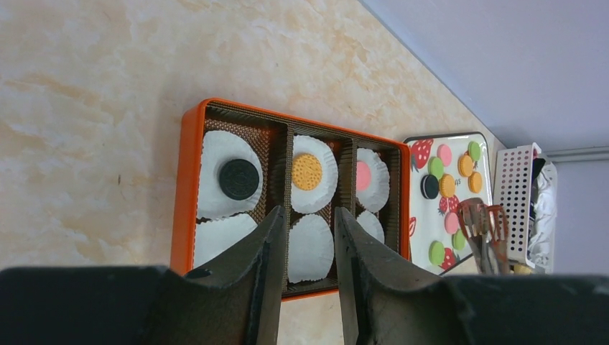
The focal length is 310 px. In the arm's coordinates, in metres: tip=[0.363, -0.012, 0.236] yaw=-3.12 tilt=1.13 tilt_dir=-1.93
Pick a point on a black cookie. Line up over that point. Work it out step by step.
Black cookie: pixel (238, 176)
Spot straight below the gripper: (195, 212)
Error right in the image ≈ 0.057 m
Error up in the image ≈ 0.040 m
Image right, in the arm's axes = (cos(yaw), sin(yaw)) = (cos(-3.12), sin(-3.12)) = (-1.000, -0.022)
Image up, in the arm's axes = (-sin(yaw), cos(yaw)) = (0.022, -1.000)
Move = error right × image right + error up × image up = 0.057 × (-1.000, -0.022) + 0.040 × (0.022, -1.000) = (-0.056, -0.041) m
Target = tip + move = (0.363, -0.012) + (-0.056, -0.041) = (0.307, -0.053) m
Distance to move = √((-0.056)² + (-0.041)²) = 0.069 m
Lined up before moving (within 0.02 m)? 0.069 ≥ 0.02, so no
